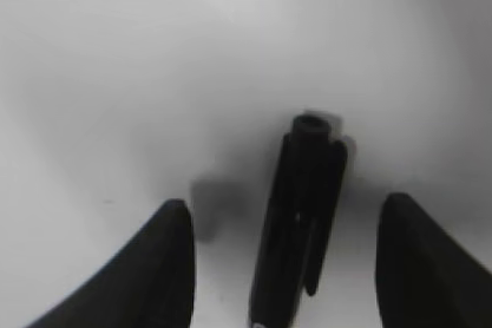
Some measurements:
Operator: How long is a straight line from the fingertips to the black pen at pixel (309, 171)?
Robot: 0.8 inches
